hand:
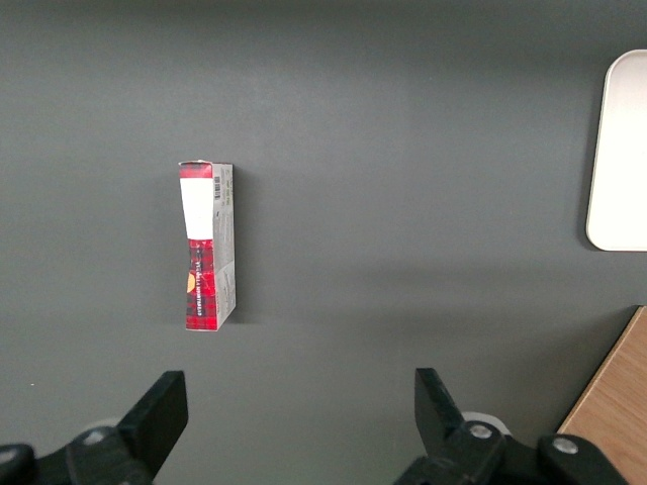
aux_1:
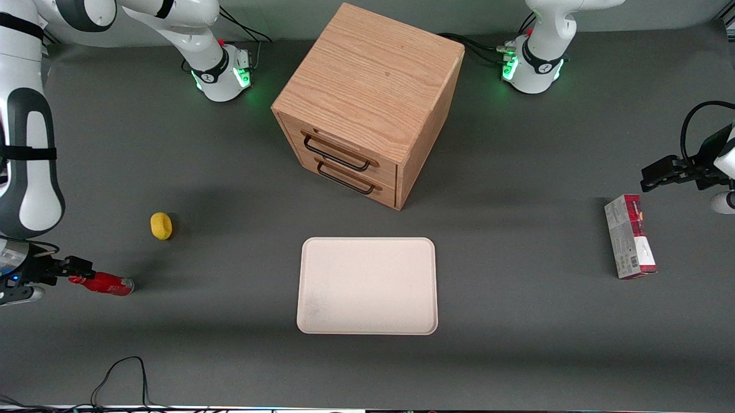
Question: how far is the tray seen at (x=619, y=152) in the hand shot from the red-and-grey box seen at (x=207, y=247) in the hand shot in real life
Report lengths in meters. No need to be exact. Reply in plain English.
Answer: About 0.55 metres.

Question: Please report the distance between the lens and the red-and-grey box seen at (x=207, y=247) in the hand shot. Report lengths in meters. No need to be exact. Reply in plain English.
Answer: The red-and-grey box seen at (x=207, y=247) in the hand shot sits about 0.46 metres away.

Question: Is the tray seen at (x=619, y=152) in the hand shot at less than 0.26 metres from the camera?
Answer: No

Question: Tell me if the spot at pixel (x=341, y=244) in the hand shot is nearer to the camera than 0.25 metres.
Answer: No

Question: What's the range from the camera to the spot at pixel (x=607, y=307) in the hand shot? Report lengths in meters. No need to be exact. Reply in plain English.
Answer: Around 0.57 metres.

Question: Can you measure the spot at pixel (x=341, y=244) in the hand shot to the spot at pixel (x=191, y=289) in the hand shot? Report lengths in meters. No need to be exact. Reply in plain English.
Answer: ~0.21 metres

